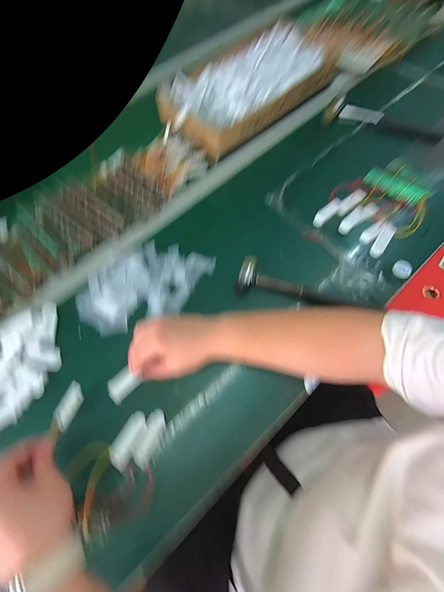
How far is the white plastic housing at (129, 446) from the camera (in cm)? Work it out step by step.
Edge pixels: (142, 412), (113, 466)
True span ≈ 8.5 cm
Span in pixels = sqrt((142 - 113)^2 + (466 - 412)^2) = 61 px
Focal length ≈ 230 px
Distance = focal length * true span / span in pixels = 230 * 8.5 / 61 = 32.0 cm
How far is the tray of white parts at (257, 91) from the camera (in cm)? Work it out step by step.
Edge pixels: (180, 133), (327, 35)
True span ≈ 42.8 cm
Span in pixels = sqrt((327 - 180)^2 + (133 - 35)^2) = 177 px
Distance = focal length * true span / span in pixels = 230 * 42.8 / 177 = 55.6 cm
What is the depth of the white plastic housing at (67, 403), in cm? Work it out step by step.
Edge pixels: (78, 383), (51, 428)
True span ≈ 7.2 cm
Span in pixels = sqrt((78 - 51)^2 + (428 - 383)^2) = 52 px
Distance = focal length * true span / span in pixels = 230 * 7.2 / 52 = 31.8 cm
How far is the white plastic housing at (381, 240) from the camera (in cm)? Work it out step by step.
Edge pixels: (392, 224), (371, 257)
True span ≈ 6.9 cm
Span in pixels = sqrt((392 - 371)^2 + (257 - 224)^2) = 39 px
Distance = focal length * true span / span in pixels = 230 * 6.9 / 39 = 40.7 cm
